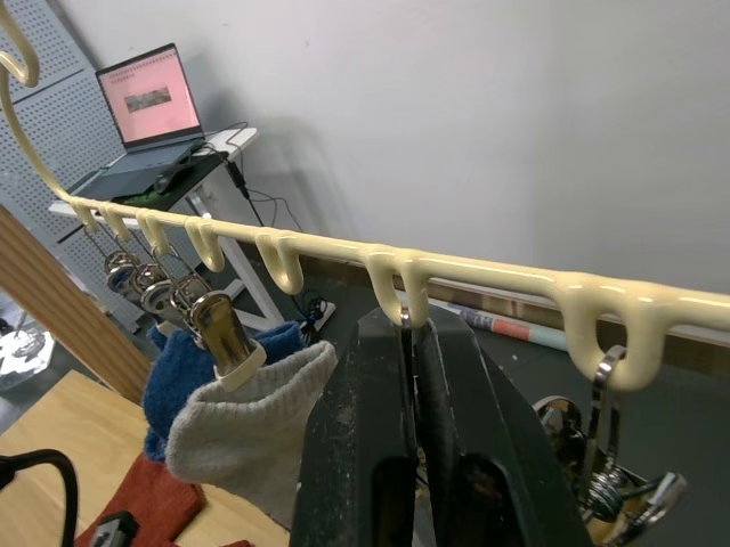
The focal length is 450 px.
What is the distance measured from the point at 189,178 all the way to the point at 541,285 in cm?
108.8

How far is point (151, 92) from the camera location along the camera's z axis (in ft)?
4.011

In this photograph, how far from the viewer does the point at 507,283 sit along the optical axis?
3.12 inches

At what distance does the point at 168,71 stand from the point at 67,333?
3.131 ft

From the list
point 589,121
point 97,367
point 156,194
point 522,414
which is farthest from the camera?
point 156,194

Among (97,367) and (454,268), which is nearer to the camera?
(454,268)

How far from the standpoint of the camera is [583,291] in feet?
0.240

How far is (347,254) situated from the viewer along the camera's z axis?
92mm

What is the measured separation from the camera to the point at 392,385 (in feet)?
0.223

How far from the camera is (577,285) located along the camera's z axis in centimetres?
7.4

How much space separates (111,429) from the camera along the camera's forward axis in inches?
19.05

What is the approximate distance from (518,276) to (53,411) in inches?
25.26

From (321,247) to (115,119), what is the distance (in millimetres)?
1512

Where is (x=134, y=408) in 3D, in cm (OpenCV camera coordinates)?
(-26.2, 15.4, 49.6)

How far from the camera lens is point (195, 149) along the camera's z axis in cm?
117.2

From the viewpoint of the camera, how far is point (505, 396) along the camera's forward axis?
2.72 inches

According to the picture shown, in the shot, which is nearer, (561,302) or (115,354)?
(561,302)

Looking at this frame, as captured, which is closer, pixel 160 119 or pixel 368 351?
pixel 368 351

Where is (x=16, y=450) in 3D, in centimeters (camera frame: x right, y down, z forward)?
(-40.5, 20.7, 50.7)

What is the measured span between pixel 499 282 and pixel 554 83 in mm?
831

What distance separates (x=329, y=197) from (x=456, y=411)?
4.191 feet

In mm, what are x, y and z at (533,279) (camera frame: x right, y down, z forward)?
(29, 1, 77)

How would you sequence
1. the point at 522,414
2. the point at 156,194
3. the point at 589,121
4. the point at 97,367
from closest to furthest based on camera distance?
the point at 522,414, the point at 97,367, the point at 589,121, the point at 156,194
